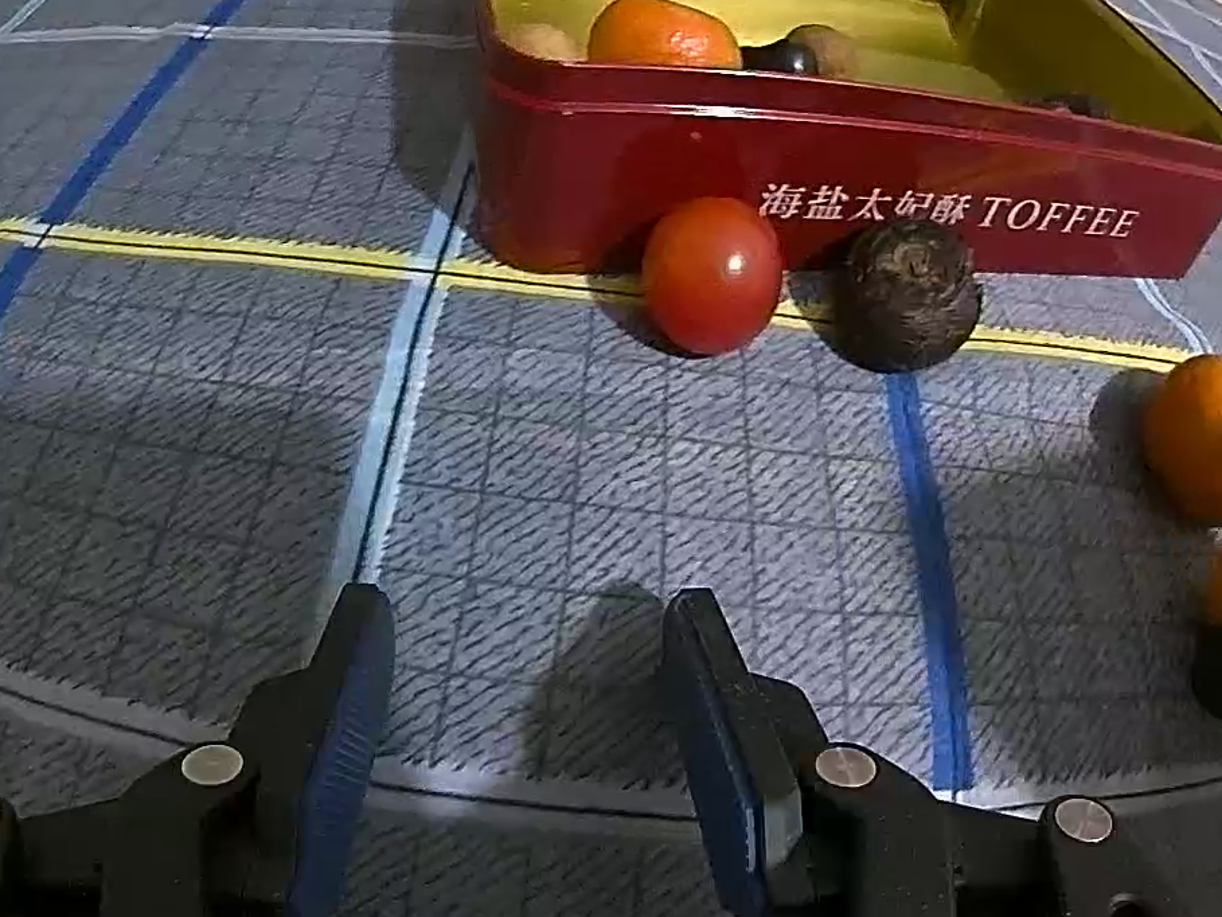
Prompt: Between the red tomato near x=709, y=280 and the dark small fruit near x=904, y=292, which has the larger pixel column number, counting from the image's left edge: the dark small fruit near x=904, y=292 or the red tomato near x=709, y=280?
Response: the dark small fruit

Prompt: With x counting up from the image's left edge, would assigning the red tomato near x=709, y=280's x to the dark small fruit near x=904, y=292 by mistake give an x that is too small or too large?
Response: too small

